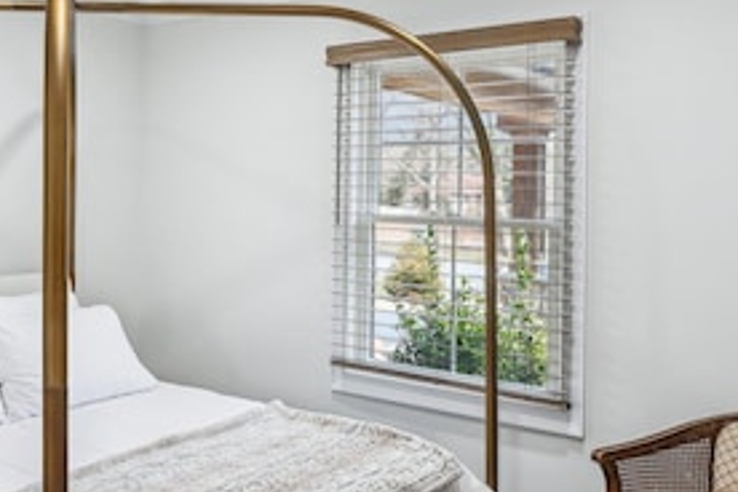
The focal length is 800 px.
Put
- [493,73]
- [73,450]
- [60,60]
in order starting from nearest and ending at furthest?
[60,60] → [73,450] → [493,73]

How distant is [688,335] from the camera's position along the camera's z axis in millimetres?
2874

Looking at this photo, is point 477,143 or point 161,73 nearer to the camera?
point 477,143

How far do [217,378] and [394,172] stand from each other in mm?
1416

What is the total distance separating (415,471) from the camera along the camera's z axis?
2380 millimetres

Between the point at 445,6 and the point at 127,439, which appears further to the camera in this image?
the point at 445,6

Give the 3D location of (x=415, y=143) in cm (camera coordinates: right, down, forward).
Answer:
(19, -44, 337)

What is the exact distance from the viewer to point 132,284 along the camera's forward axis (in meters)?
4.21

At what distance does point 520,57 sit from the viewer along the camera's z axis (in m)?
3.13

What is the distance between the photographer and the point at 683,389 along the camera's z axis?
2.89 m

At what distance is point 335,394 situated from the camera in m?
3.63

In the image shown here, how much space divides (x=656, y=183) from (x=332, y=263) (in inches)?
54.8

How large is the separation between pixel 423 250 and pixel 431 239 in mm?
61

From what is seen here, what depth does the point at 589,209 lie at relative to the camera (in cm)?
301

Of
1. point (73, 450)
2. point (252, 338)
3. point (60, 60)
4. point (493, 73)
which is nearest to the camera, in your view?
point (60, 60)

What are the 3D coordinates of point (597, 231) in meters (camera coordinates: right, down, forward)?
(0.82, -0.07, 3.00)

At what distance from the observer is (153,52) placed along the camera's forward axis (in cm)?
412

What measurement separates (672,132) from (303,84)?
5.22 ft

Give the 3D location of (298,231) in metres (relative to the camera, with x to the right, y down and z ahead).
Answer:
(-0.34, -0.08, 3.68)

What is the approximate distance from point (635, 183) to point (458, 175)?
68 cm

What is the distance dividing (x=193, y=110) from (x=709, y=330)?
252 cm

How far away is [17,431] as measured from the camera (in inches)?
107

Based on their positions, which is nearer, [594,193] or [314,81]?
[594,193]
